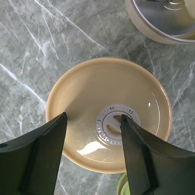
[request] Would the gripper still be short of the cream lidded tin @ [91, 80] after advancing 3 cm in the direction it points?
[A] Yes
[B] No
[reply] B
[request] Tell me the sideways offset of the cream lidded tin @ [91, 80] relative to the end effector.
[reply] 0.1 cm to the left
